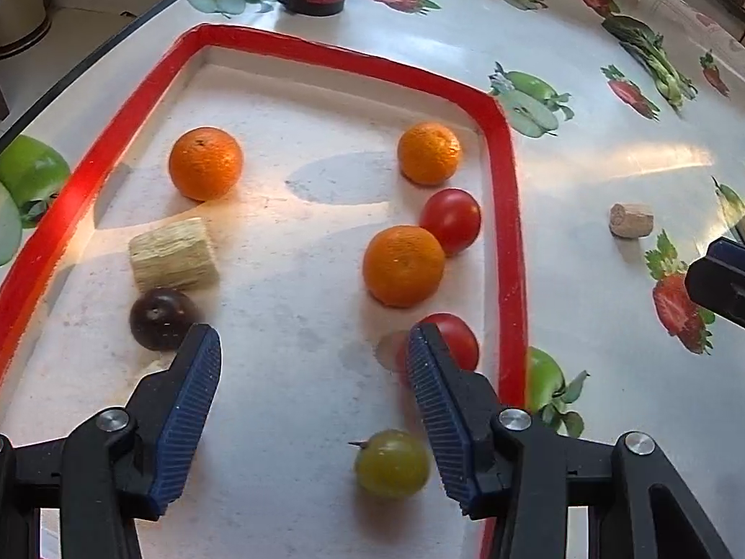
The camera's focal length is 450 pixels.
- Which side of the dark round fruit at (164, 313), right or left as the camera sees it, would you poke so that it slides farther from the orange at (405, 258)?
- Right.
- If the photo were read like a map with north at the top, which of the dark round fruit at (164, 313) or the small block at (629, 219) would be further north?
- The small block.
- A point further along the ray from the dark round fruit at (164, 313) past the small block at (629, 219) lies on which side of the small block at (629, 219), right or left?
- Right.
- Is the x-value of the orange at (405, 258) larger than that of the small block at (629, 219) in the image?
- No.
